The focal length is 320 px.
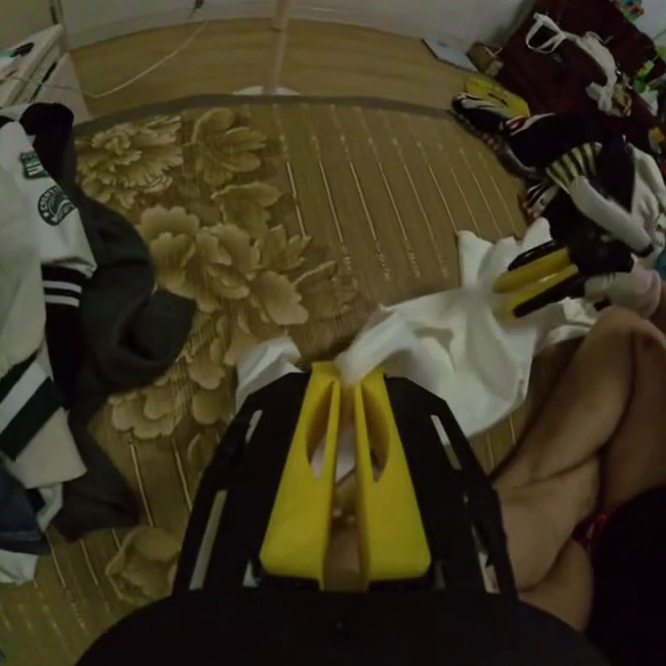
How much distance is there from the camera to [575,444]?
401mm

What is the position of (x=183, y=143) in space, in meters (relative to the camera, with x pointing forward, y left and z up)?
(0.484, 0.259, 0.338)

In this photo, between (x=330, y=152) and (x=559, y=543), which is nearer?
(x=559, y=543)

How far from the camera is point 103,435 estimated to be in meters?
0.338

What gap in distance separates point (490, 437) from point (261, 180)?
21.94 inches

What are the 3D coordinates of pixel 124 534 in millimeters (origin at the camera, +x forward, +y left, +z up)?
(297, 266, -236)

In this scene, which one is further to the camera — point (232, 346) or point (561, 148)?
point (561, 148)

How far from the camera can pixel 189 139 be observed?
1.601 ft

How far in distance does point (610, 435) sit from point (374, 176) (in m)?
0.608

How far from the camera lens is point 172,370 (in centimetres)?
38.7

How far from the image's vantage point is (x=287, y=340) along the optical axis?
42.4 centimetres

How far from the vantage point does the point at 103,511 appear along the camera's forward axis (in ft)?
0.906

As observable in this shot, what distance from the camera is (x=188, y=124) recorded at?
49.5 cm

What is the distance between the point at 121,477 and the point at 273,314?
293 mm

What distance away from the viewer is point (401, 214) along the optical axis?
0.540 meters

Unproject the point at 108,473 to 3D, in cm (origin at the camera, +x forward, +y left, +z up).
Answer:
(31.2, 27.9, -15.9)

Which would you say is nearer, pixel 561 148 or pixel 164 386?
pixel 164 386

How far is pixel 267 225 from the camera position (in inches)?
18.71

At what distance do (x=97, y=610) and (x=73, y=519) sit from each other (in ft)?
0.465

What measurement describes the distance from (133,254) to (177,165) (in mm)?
185

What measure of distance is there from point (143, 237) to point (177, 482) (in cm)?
34.7
